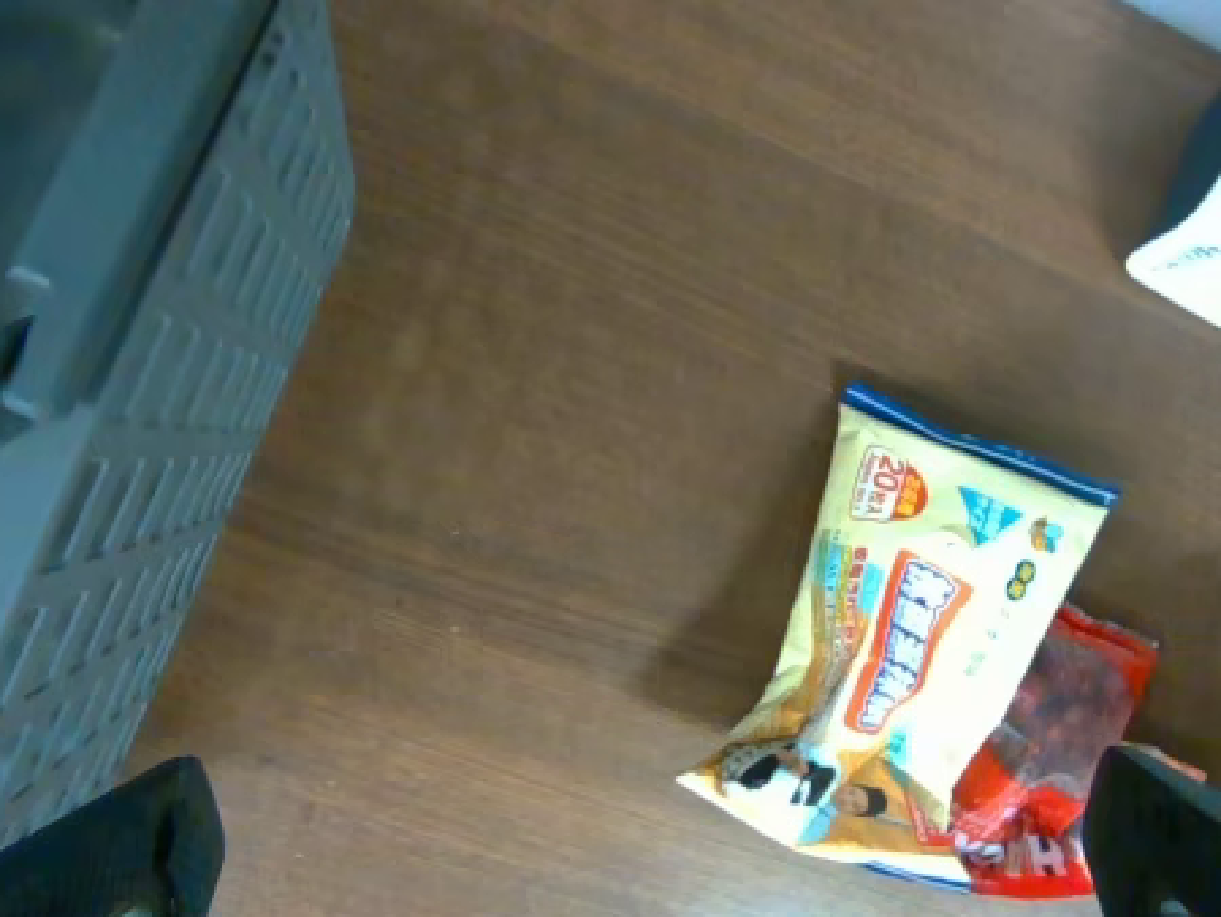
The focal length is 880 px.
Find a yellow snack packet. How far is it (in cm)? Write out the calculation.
Pixel: (956, 530)
Opposite edges: (814, 853), (978, 439)
Span in the image = √((978 − 814)² + (853 − 439)²) = 445 px
Physical span ≈ 20.8 cm
Distance = focal length × physical span ÷ span in the image = 880 × 20.8 ÷ 445 = 41.1 cm
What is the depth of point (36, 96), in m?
0.36
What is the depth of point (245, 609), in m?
0.41
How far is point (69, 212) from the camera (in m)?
0.14
